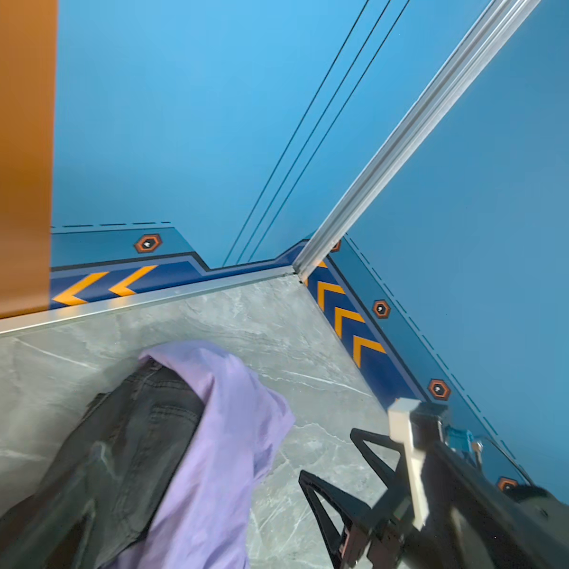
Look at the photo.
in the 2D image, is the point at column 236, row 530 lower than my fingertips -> Yes.
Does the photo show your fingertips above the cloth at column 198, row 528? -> Yes.
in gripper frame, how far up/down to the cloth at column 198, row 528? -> 329 mm down.
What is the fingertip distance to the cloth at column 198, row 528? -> 374 mm.
